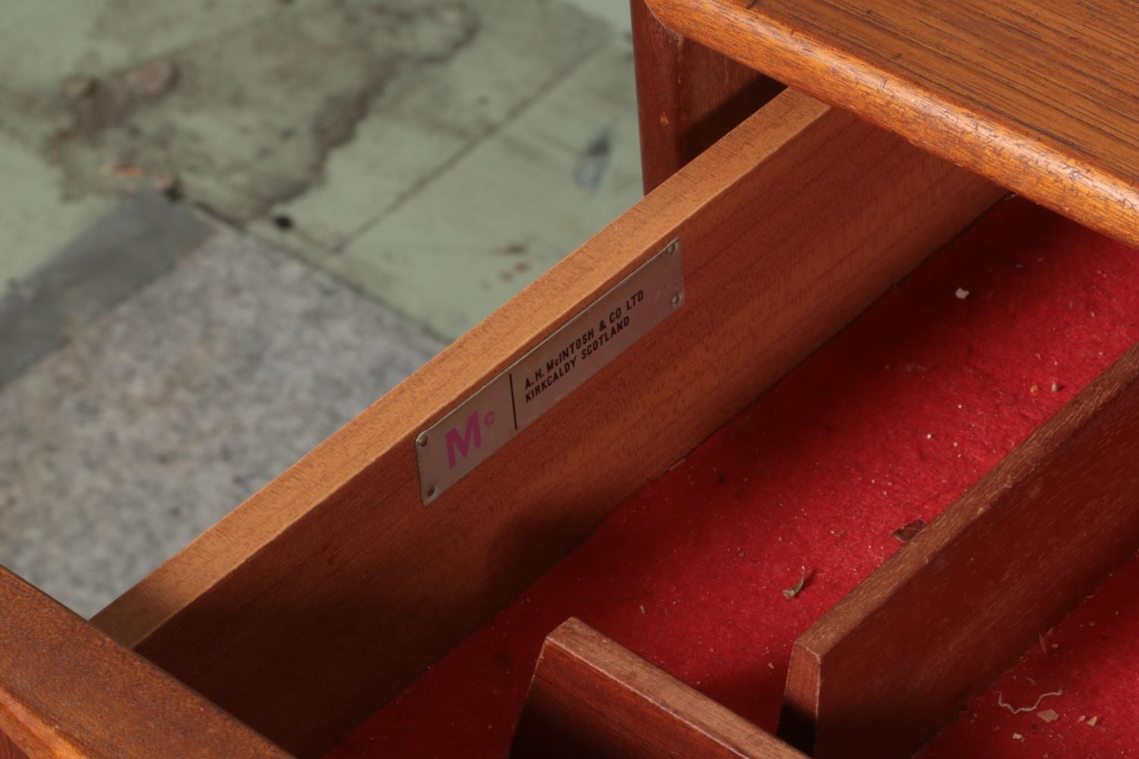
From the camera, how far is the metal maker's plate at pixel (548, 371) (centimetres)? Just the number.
47.8
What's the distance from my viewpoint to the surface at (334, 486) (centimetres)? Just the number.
44.6
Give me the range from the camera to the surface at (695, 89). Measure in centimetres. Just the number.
52.9
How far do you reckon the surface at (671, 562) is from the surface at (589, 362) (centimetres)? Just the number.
4.9
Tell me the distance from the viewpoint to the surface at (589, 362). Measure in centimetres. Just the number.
48.9
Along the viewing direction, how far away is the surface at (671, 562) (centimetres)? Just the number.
51.3
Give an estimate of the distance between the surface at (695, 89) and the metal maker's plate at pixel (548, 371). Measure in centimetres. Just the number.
8.2
